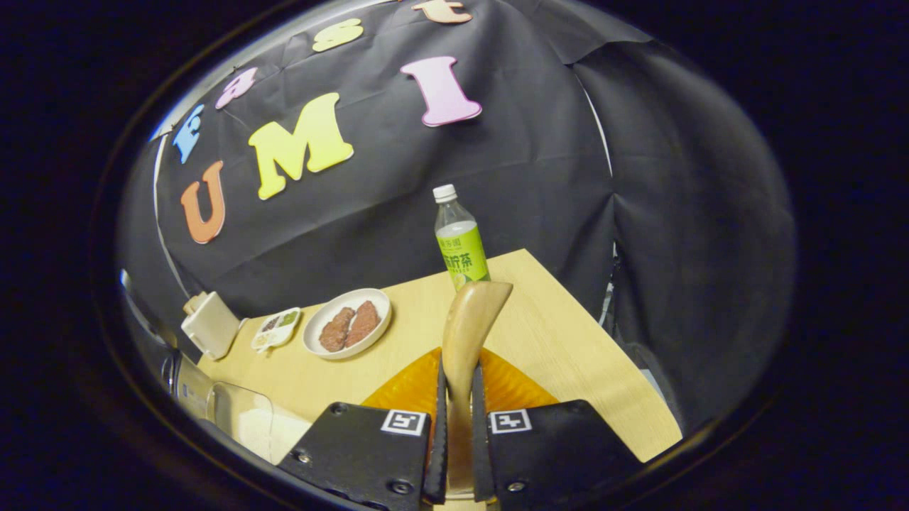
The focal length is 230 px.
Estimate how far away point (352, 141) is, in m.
0.49
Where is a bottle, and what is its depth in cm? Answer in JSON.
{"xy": [456, 222], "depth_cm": 30.3}
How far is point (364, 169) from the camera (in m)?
0.53
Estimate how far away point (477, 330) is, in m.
0.10
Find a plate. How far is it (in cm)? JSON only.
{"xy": [351, 299], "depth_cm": 45.8}
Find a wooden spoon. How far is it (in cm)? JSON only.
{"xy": [478, 304], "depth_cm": 9.9}
